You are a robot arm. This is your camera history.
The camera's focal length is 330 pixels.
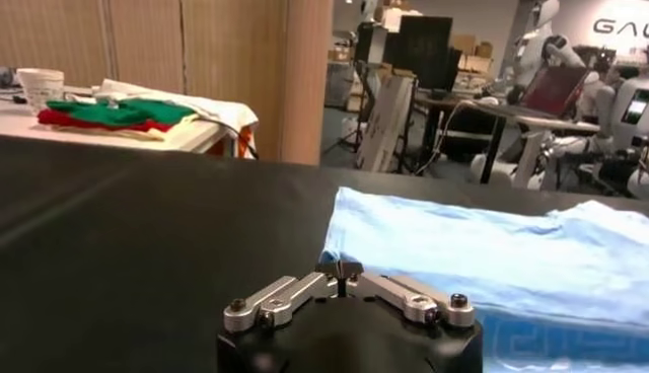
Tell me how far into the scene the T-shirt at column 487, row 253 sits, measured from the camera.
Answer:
The distance from the camera to the T-shirt at column 487, row 253 is 356 mm.
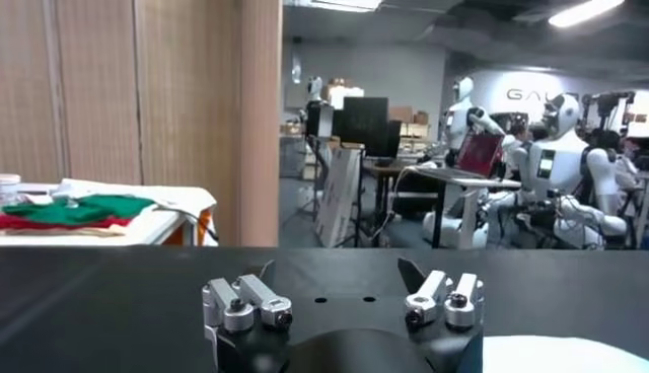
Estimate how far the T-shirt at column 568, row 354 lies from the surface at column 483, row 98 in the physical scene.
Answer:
The straight-line distance between the surface at column 483, row 98 and the T-shirt at column 568, row 354 is 6497 mm.
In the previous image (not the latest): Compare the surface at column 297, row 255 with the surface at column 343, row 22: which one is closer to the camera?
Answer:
Of the surface at column 297, row 255 and the surface at column 343, row 22, the lower depth value goes to the surface at column 297, row 255.
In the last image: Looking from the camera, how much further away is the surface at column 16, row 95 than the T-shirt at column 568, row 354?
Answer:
The camera's distance to the surface at column 16, row 95 is greater than its distance to the T-shirt at column 568, row 354 by 1301 mm.
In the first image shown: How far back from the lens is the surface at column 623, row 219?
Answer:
Along the camera's viewing axis, the surface at column 623, row 219 is 470 mm out.
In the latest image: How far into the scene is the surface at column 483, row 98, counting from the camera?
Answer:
The image puts the surface at column 483, row 98 at a depth of 6004 mm.
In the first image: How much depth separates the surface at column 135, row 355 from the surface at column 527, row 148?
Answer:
Taking the surface at column 135, row 355 as the reference, the surface at column 527, row 148 is farther away by 1439 mm.
